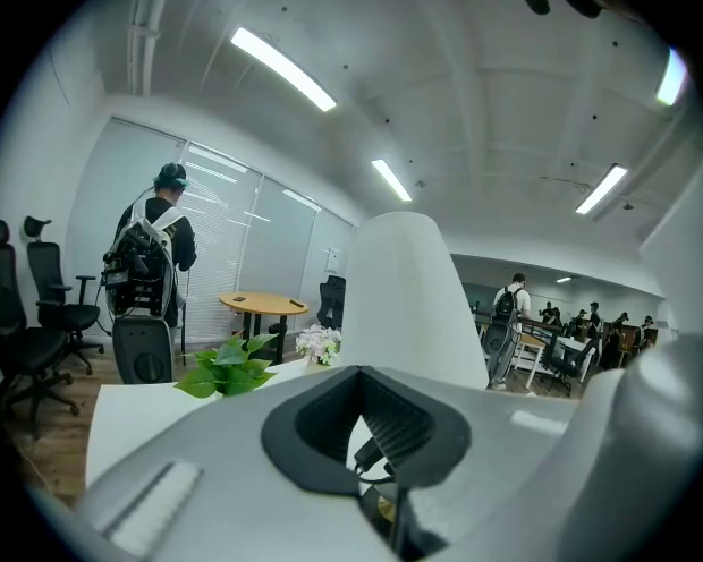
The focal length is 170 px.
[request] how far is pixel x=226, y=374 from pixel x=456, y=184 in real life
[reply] 3.79 m
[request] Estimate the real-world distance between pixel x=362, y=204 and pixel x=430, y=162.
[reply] 1.59 m
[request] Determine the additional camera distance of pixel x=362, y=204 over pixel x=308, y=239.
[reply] 0.85 m
